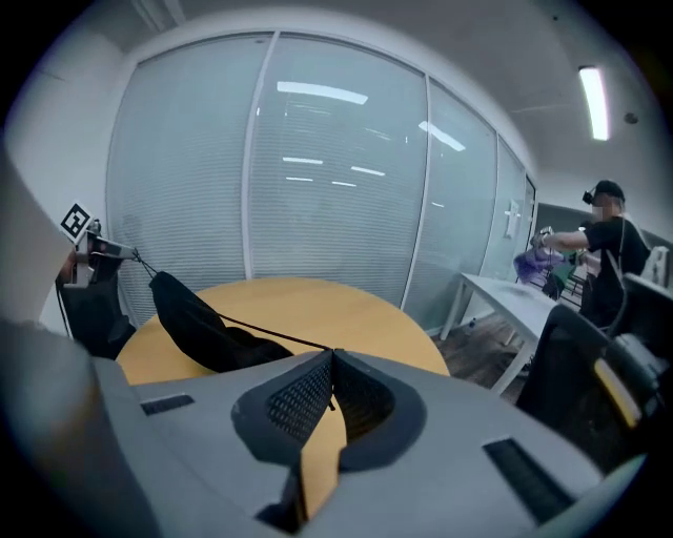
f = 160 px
Quick one: depth of the spot at (429, 178)? Roughly is fine. approx. 0.92 m
The spot at (379, 277) and the spot at (244, 293): which is further from the camera? the spot at (379, 277)
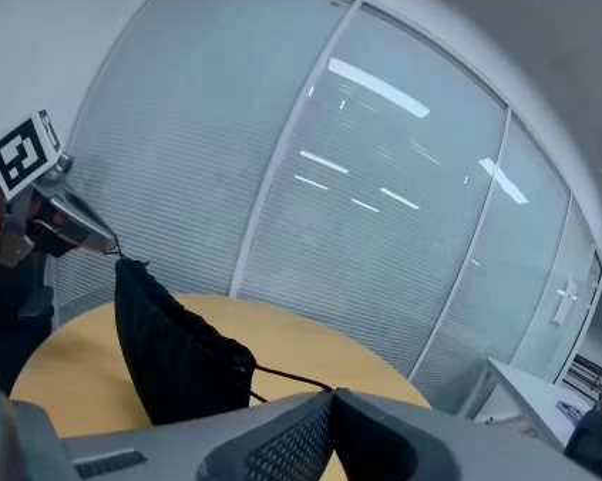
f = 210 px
Quick one: depth of the spot at (326, 245)? Roughly is fine. approx. 0.94 m
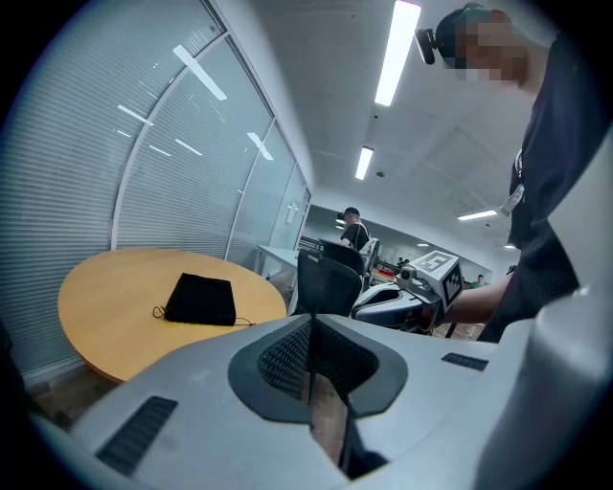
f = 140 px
Quick one: depth of the spot at (345, 155)? Roughly is fine. approx. 3.58 m
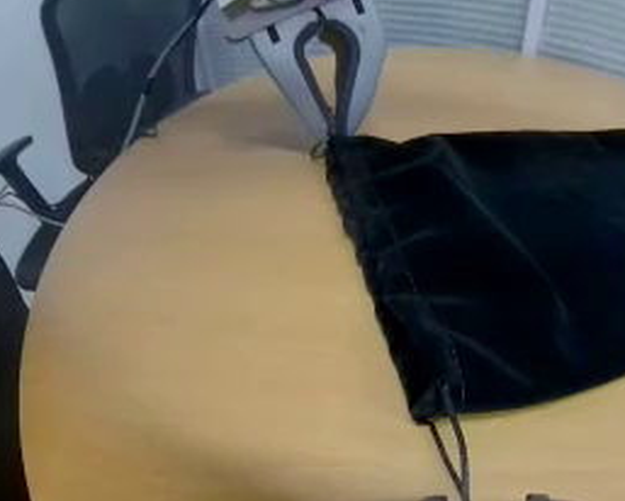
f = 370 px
Quick one: depth of the spot at (453, 310)? Roughly is fine. approx. 0.15 m
